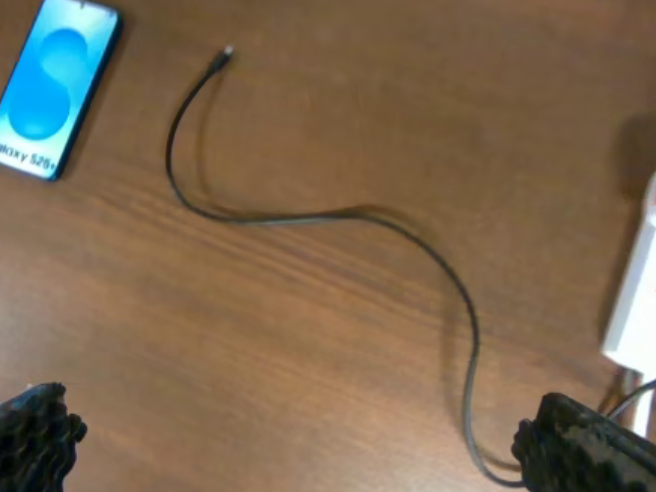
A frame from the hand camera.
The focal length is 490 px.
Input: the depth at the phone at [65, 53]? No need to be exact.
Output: 42 cm
